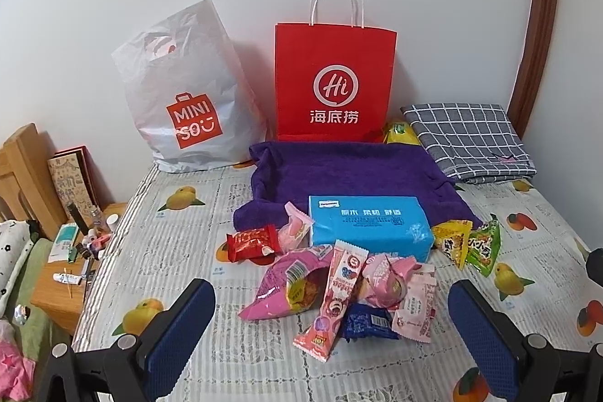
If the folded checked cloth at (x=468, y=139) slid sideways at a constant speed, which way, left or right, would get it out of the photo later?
left

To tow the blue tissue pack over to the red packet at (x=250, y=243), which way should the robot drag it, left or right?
left

